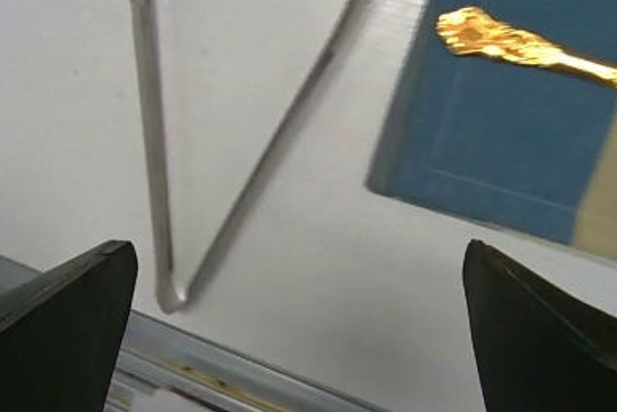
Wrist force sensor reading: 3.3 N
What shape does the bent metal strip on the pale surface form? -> The bent metal strip forms a V shape.
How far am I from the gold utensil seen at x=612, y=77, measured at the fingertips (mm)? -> 255 mm
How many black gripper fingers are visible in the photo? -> Two gripper fingers
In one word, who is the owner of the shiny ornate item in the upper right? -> Unknown
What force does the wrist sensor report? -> The wrist sensor reports a force of 3.3 N.
